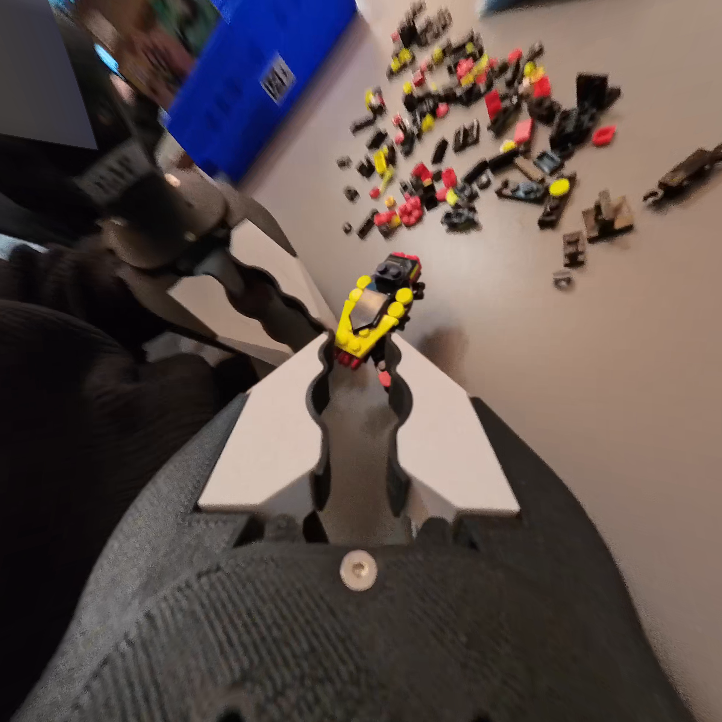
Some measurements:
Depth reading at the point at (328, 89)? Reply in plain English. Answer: Measured from the camera, the point at (328, 89) is 365 mm away.
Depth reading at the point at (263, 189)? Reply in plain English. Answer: Measured from the camera, the point at (263, 189) is 388 mm away.
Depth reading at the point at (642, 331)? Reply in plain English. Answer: Measured from the camera, the point at (642, 331) is 118 mm away.
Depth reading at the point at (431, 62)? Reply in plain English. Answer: Measured from the camera, the point at (431, 62) is 252 mm away.
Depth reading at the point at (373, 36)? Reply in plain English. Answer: Measured from the camera, the point at (373, 36) is 336 mm away.
